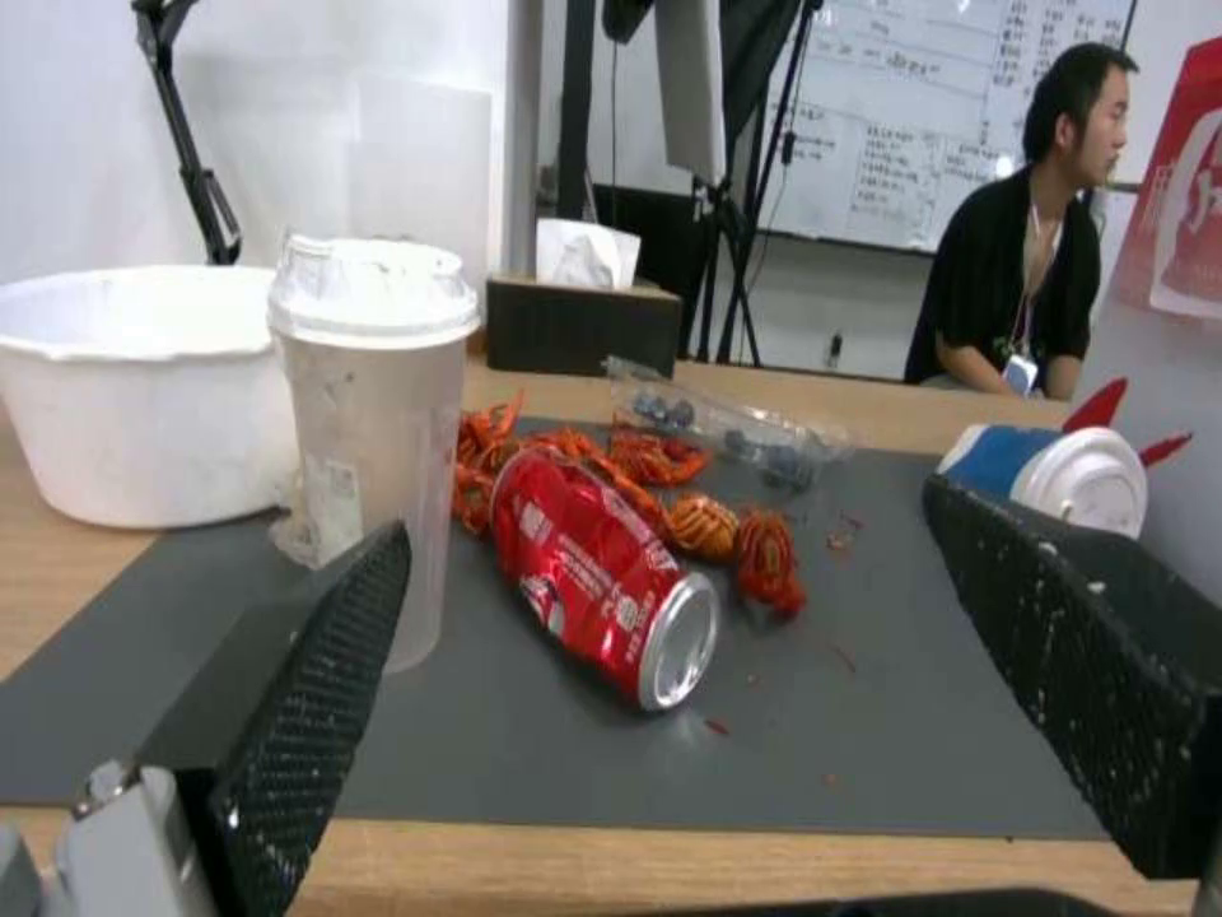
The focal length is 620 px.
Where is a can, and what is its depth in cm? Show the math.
Position in the image: (600, 581)
Edges: (497, 480), (701, 676)
Size in pixels = √((701 - 497)² + (676 - 480)²) = 283 px
Real size ≈ 14.3 cm
Depth = focal length × real size / size in pixels = 620 × 14.3 / 283 = 31.3 cm
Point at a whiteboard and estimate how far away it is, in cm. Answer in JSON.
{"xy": [914, 93], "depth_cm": 248.6}
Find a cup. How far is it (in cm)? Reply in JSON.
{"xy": [371, 320], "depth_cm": 23.4}
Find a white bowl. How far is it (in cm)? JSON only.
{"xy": [141, 380], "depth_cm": 33.4}
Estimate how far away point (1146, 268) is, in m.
0.492
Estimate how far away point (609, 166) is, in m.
2.689
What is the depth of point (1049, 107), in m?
1.622
